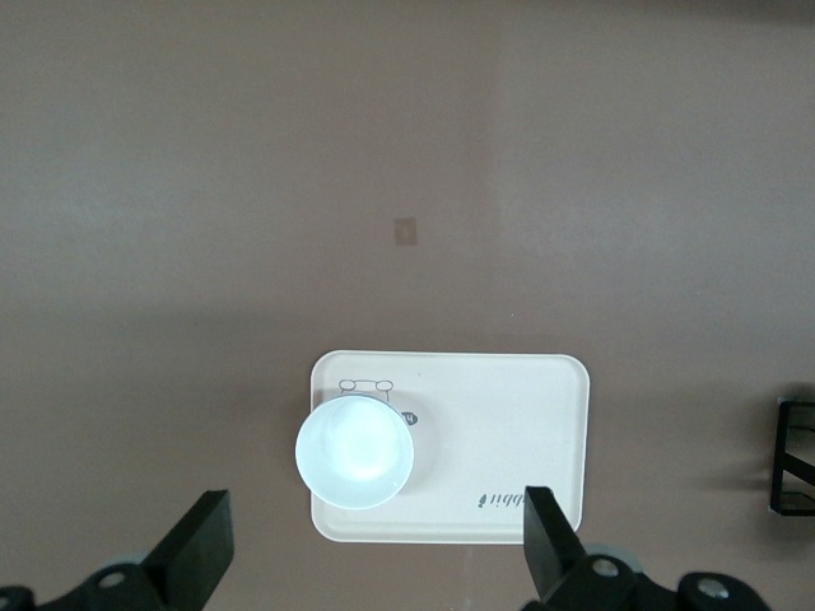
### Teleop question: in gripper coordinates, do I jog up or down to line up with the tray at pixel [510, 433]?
Down

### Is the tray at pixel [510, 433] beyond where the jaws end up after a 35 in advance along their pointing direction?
No

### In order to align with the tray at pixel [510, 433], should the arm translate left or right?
Right

